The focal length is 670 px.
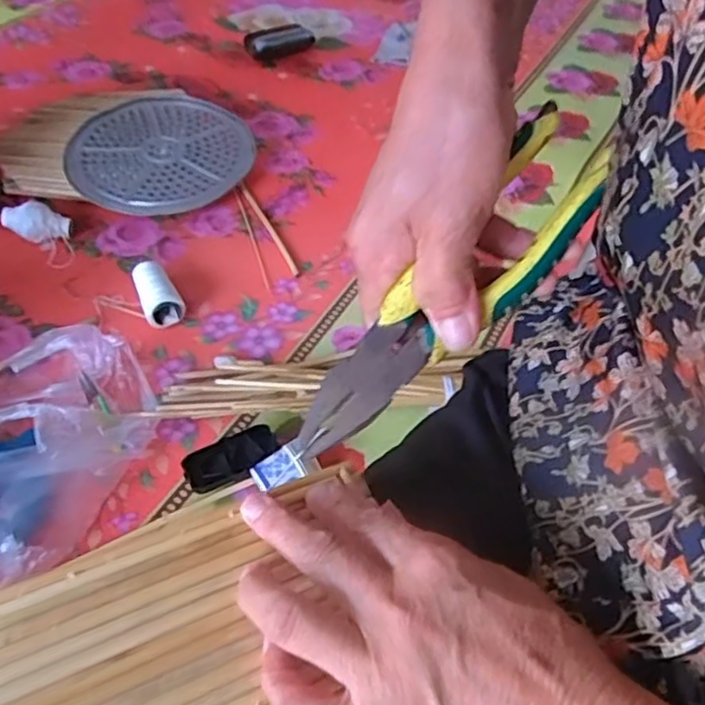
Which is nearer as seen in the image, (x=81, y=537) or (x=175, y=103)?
(x=81, y=537)

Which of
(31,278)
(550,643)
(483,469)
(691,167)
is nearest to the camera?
(691,167)

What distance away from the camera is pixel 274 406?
800 mm

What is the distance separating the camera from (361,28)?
163.5 cm

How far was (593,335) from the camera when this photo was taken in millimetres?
352

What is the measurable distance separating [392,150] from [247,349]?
0.659 metres

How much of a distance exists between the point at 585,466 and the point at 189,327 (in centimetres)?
71.5

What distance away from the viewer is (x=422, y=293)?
0.285 m

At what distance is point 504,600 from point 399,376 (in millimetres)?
104

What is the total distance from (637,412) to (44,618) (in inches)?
10.61

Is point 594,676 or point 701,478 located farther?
point 701,478

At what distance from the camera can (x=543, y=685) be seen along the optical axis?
230 mm

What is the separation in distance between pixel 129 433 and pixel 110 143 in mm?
644

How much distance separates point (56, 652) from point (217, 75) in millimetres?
1388

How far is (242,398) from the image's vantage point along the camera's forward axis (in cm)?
81.6

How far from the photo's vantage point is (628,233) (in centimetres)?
25.0

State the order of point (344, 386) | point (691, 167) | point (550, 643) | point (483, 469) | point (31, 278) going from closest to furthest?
point (691, 167) < point (550, 643) < point (344, 386) < point (483, 469) < point (31, 278)

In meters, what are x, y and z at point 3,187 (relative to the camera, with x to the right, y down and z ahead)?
(-0.580, -0.275, 1.107)

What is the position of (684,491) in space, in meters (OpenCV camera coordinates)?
(0.128, 0.053, 0.256)

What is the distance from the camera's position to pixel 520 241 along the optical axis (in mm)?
318

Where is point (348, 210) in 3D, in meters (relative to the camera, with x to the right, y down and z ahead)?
(-0.007, -0.238, 1.114)

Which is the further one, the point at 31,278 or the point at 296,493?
the point at 31,278

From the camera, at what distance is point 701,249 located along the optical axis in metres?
0.216
